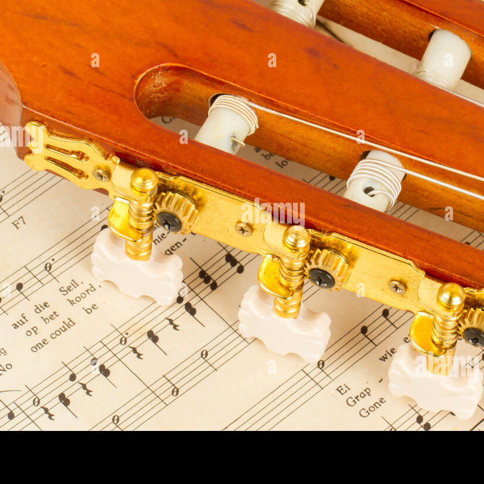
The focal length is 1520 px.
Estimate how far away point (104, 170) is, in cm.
30.9
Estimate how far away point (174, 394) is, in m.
0.326
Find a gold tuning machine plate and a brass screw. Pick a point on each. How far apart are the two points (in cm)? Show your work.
Gold tuning machine plate: at (277, 243), depth ≈ 30.1 cm
Brass screw: at (293, 270), depth ≈ 30.5 cm
Difference across the image ≈ 0.6 cm
Depth difference = 30.5 - 30.1 = 0.4 cm
Distance = √(difference across the image² + depth difference²) = √(0.6² + 0.4²) = 0.7 cm
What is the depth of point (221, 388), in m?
0.327
